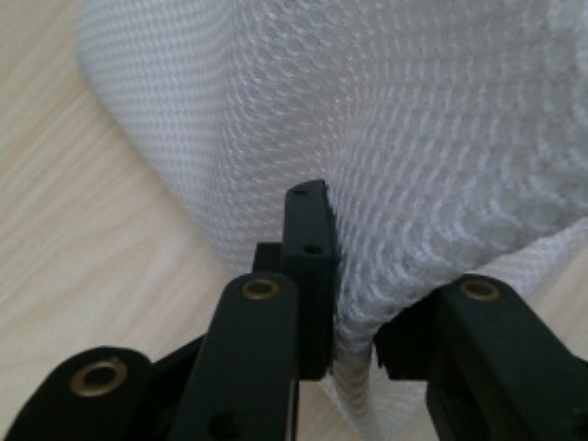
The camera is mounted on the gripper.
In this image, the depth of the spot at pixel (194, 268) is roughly 18 cm.
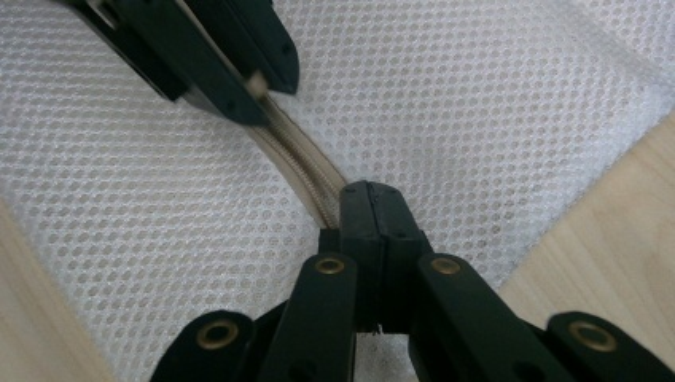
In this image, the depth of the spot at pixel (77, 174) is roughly 11 cm.
